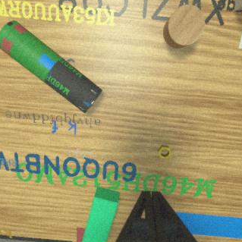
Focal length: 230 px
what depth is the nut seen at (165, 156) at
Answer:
Somewhere near 0.178 metres.
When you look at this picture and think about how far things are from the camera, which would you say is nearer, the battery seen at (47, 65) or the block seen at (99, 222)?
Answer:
It looks like the battery is nearer.
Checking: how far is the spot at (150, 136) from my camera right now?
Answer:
Roughly 0.179 metres.
